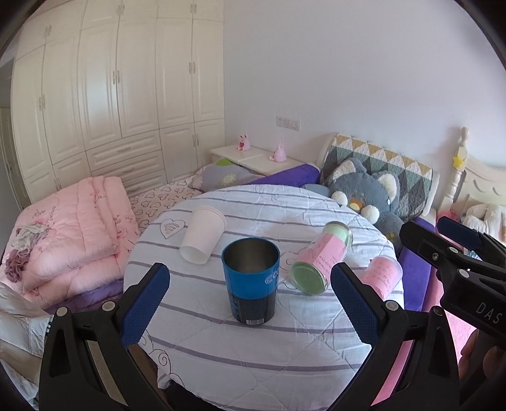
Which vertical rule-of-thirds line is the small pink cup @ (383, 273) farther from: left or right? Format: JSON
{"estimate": "left"}

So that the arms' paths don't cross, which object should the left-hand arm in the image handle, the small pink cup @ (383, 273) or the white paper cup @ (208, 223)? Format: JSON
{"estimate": "the white paper cup"}

